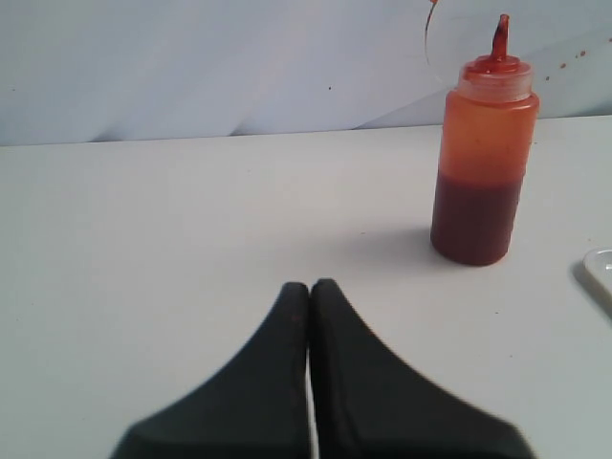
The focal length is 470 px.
Which is nearer to the camera, would you say: the bottle seen at (483, 154) or the surface at (388, 25)?
Answer:
The bottle seen at (483, 154).
Compare the surface at (81, 109) with the surface at (454, 211): which one is closer to the camera?
Answer:
The surface at (454, 211).
What's the camera depth reading for the surface at (41, 152), in centimeters? Round it.
Answer:
69cm.
How far away does the surface at (74, 326) sit from the point where this was shot, in centimeters? Round it.
Answer:
39cm.
Range to the surface at (432, 373), in centimeters? Round it.
Answer:
33cm.
Checking: how far is the surface at (479, 334) from my camera right now, in centimeters? Round it.
Answer:
36cm.
What's the straight distance from the bottle seen at (483, 154) over to the surface at (81, 109), in centimeters? Round it.
Answer:
55cm.
